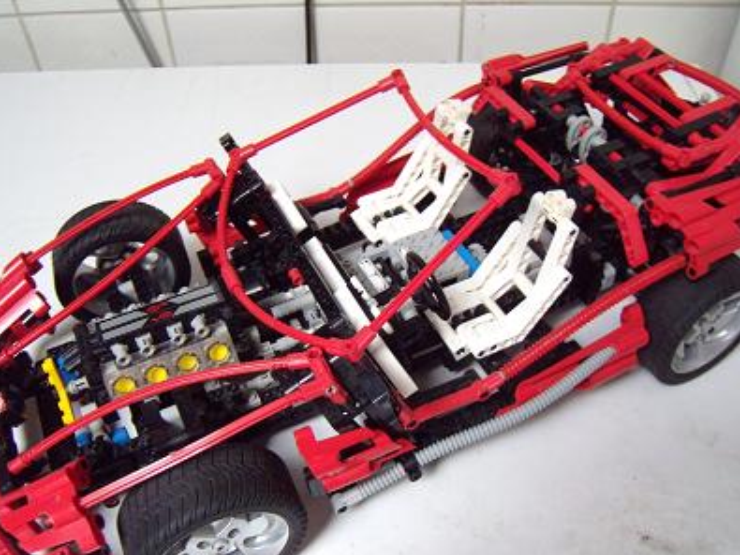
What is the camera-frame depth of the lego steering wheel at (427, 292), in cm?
36.2
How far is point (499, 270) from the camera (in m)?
0.349
